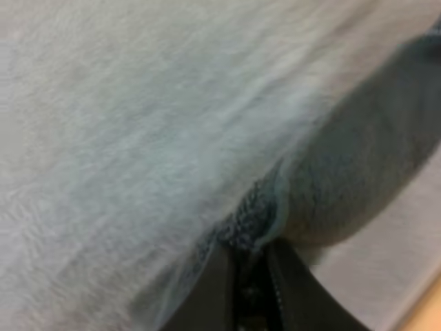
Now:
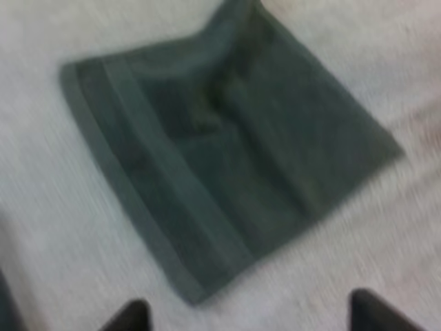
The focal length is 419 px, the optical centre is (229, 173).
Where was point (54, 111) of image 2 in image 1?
out of view
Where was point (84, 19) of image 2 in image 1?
out of view
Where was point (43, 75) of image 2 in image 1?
out of view
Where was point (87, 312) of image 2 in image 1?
out of view
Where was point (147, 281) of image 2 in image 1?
out of view
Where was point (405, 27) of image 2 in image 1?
out of view
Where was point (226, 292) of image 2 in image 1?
out of view
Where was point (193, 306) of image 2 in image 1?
out of view
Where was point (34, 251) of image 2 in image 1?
out of view
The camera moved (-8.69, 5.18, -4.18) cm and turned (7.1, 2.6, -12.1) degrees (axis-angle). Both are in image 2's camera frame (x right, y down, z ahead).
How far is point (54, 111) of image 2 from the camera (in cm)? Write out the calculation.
Match in image 1: out of view, so can't triangulate
Depth ≈ 37.1 cm
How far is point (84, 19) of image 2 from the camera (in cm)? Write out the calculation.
Match in image 1: out of view, so can't triangulate
Depth ≈ 41.8 cm
